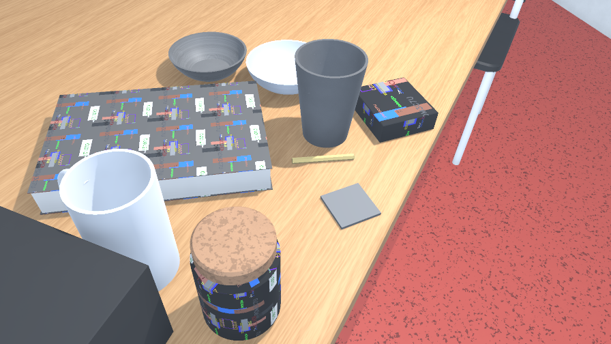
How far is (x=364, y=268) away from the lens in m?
0.424

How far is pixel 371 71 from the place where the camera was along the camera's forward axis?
66.1 cm

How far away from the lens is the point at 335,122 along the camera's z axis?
0.509 m

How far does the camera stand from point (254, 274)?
0.308 m

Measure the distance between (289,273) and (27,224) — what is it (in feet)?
0.701

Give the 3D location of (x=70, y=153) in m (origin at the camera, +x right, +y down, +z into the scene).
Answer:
(-0.245, -0.019, 0.471)

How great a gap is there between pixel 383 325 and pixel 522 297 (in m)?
0.457

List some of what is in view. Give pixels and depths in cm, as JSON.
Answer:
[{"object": "cup", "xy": [329, 93], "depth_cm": 47.4}, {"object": "book", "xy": [168, 131], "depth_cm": 50.2}, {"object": "bowl", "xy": [208, 55], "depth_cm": 66.3}, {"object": "jar", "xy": [236, 271], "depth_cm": 30.2}]

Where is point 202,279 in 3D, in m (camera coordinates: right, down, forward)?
(-0.073, 0.075, 0.318)

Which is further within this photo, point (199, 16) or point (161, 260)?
point (199, 16)

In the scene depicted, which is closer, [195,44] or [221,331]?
[221,331]

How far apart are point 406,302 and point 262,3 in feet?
3.220

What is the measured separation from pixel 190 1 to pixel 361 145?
46.0 centimetres

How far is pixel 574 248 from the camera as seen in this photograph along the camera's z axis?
154.3cm

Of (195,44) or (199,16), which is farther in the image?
(199,16)

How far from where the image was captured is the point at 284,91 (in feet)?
1.911

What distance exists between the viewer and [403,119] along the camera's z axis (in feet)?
1.774

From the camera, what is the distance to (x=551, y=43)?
2542mm
